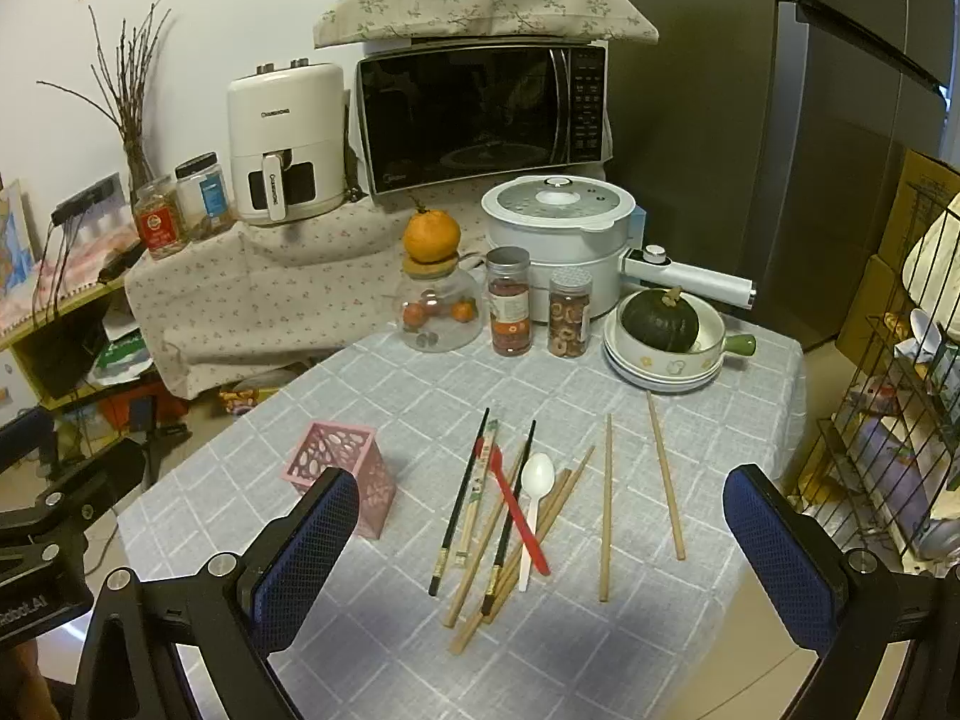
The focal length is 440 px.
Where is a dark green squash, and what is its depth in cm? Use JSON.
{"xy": [656, 314], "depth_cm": 53.3}
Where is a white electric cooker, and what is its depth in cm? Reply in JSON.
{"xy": [566, 218], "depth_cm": 59.3}
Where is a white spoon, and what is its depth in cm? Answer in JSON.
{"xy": [538, 474], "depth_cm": 45.6}
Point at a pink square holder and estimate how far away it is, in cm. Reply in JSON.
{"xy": [328, 442], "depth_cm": 40.5}
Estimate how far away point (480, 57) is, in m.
0.611
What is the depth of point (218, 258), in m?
0.647
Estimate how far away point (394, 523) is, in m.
0.412
